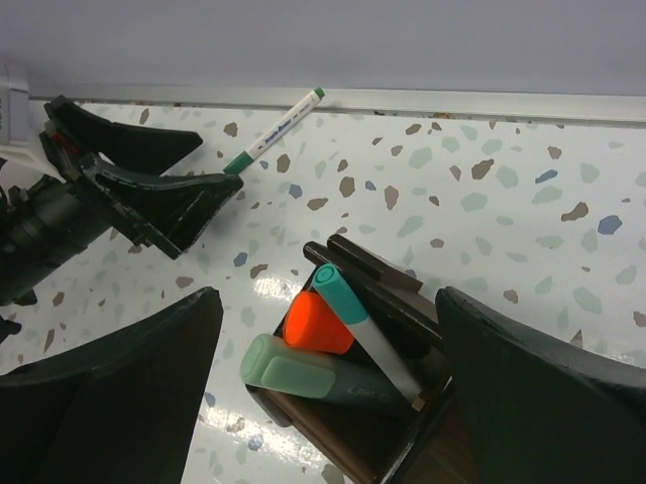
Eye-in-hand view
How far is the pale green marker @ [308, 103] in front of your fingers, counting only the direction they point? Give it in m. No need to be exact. 0.27 m.
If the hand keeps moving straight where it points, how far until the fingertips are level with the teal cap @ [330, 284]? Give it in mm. 10 mm.
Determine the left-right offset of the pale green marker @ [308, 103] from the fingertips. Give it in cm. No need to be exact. Left by 2 cm.
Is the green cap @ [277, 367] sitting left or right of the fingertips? Left.
